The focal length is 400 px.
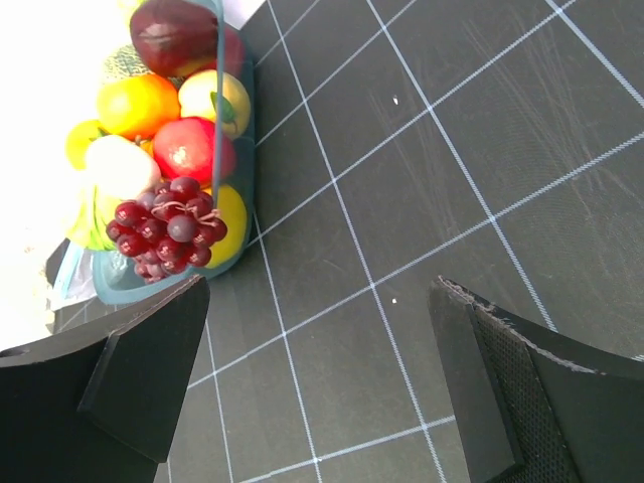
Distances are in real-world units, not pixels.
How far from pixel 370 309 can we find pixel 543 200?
5.74 inches

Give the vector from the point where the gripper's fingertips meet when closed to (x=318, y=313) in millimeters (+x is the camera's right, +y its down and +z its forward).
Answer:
(-2, 46, 197)

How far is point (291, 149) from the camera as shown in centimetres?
41.2

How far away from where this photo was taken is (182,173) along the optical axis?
37.2 centimetres

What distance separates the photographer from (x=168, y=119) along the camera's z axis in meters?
0.418

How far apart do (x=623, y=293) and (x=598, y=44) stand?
15.8 cm

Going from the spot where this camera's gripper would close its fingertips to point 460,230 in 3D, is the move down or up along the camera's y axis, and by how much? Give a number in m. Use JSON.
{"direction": "up", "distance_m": 0.025}

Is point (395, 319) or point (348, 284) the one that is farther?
point (348, 284)

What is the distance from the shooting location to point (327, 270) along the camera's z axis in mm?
350

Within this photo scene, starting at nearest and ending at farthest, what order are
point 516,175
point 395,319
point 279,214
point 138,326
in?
point 138,326 → point 516,175 → point 395,319 → point 279,214

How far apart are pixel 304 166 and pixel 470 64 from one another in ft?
0.568

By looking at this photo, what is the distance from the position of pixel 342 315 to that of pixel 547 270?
0.517ft

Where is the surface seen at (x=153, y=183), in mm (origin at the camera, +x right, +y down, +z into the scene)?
(-154, -52, 354)

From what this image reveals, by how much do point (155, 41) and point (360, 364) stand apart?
358mm

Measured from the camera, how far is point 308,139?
0.399 meters

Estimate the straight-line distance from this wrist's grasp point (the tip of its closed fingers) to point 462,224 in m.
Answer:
0.169

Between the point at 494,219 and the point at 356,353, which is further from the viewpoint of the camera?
the point at 356,353

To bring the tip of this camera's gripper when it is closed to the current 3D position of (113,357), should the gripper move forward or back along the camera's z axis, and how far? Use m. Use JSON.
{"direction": "back", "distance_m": 0.065}

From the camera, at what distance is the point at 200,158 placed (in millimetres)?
372

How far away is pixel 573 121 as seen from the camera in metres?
0.249

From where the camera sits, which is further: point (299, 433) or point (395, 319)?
point (299, 433)

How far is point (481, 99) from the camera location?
291 mm

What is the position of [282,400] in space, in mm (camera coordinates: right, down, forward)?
(-37, 143, 352)

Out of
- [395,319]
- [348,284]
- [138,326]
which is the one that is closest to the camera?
[138,326]

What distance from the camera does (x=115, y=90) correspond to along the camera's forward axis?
0.406 m

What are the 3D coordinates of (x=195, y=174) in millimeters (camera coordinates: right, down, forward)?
(-121, -63, 372)

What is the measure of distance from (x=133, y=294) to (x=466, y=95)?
0.367 metres
